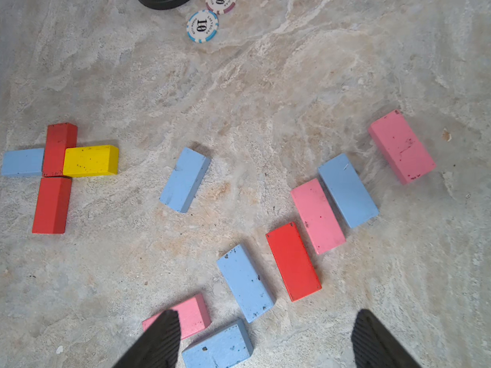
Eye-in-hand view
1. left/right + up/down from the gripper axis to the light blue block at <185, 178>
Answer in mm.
Left: 84 millimetres, down: 50 millimetres
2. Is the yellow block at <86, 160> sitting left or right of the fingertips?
Left
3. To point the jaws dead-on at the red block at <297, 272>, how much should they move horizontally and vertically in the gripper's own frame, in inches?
Right: 1.1 inches, down: 4.0 inches
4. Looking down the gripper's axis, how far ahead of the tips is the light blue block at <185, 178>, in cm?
About 18.3 centimetres
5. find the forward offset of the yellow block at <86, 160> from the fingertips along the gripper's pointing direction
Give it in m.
About 0.216 metres
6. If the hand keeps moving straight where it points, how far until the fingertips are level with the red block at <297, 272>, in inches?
About 4.6 inches
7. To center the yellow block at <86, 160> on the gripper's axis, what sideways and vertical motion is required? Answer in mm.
Left: 206 millimetres, down: 46 millimetres
